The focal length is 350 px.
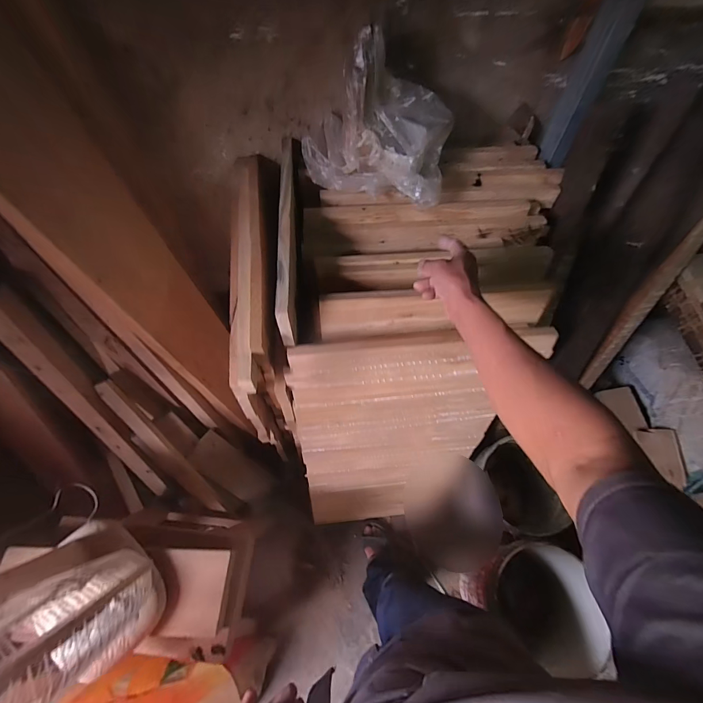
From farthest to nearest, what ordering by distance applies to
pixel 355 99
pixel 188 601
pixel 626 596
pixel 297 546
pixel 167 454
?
pixel 297 546
pixel 167 454
pixel 188 601
pixel 355 99
pixel 626 596

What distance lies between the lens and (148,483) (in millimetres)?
1222

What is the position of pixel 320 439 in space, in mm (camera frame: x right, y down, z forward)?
(-72, 204, 815)

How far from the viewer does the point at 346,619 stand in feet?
3.917

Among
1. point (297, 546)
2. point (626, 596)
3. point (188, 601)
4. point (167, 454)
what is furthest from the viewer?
point (297, 546)

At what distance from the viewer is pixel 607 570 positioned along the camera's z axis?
0.248 metres

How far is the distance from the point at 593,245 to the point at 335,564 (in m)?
1.287

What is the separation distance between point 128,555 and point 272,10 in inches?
34.40

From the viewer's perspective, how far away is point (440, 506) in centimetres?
128.2

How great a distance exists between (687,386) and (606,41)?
1203mm

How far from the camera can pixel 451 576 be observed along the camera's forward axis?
1.236m

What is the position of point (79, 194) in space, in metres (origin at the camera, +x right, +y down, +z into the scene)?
(-0.455, -0.262, 0.585)

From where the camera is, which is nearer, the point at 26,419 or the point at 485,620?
the point at 485,620

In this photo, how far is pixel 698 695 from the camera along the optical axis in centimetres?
17.2

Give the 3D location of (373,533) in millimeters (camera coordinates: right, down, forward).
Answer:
(79, 663, 1277)

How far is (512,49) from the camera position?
626mm

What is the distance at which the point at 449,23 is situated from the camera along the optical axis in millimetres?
595

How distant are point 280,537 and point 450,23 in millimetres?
1490

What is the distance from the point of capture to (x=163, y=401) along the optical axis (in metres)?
1.120

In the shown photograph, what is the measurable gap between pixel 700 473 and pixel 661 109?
1183 mm

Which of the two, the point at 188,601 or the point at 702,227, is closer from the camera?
the point at 188,601

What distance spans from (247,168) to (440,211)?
16.10 inches

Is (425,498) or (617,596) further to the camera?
(425,498)
